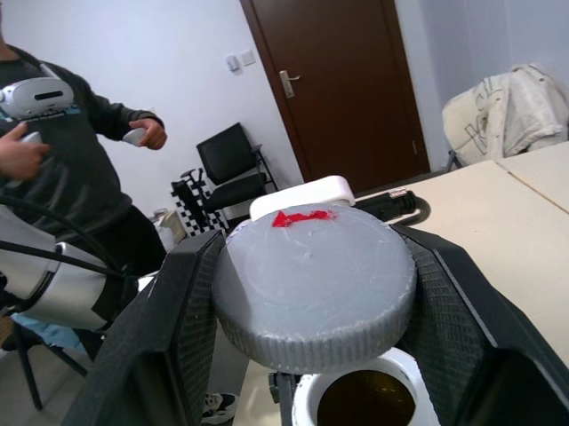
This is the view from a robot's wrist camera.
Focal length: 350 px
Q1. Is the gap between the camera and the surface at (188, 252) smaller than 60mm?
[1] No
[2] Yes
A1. 1

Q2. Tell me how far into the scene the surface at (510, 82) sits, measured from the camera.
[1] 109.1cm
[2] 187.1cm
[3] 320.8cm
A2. 1

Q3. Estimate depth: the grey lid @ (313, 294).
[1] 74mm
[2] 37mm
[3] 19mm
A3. 1

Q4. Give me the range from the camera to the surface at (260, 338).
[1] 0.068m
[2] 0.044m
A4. 1

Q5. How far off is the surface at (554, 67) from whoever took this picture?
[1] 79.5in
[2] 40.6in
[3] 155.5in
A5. 2

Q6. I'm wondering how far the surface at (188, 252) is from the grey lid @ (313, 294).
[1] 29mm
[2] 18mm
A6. 1

